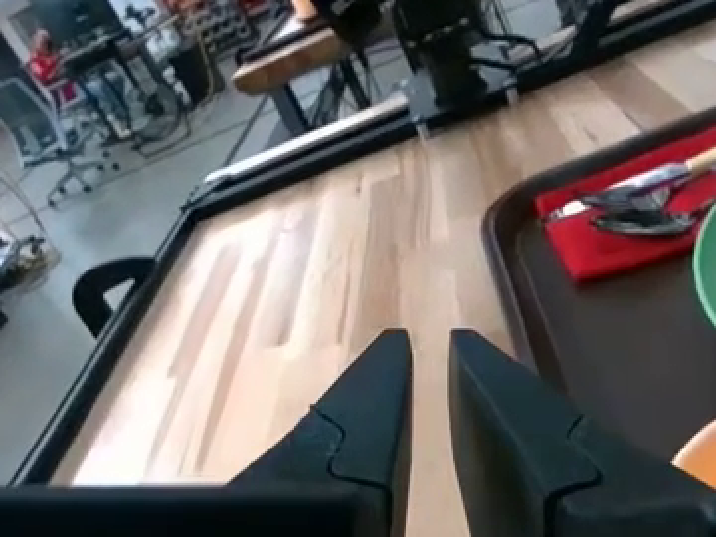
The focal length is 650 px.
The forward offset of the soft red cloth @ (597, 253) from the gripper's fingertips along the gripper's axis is 29.1 cm.
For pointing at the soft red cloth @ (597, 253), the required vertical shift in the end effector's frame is down.
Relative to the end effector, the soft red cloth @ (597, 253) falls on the right.
